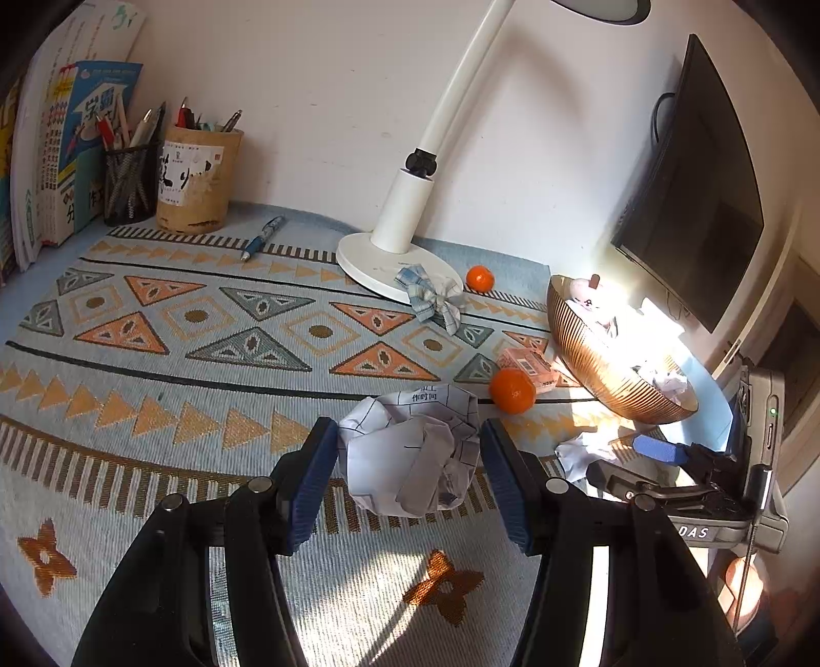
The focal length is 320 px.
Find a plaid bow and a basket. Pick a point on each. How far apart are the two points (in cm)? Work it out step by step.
Plaid bow: pixel (428, 299), depth: about 29.7 cm
Basket: pixel (596, 367), depth: about 27.1 cm
Gap across the image: about 17.9 cm
Depth gap = 29.7 - 27.1 = 2.6 cm
Total distance = sqrt(gap across the image^2 + depth gap^2) = sqrt(17.9^2 + 2.6^2) = 18.1 cm
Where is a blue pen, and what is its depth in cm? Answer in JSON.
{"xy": [257, 244], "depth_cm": 29.9}
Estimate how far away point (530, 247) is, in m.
0.53
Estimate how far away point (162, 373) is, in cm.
15.1
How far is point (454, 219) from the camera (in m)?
0.46
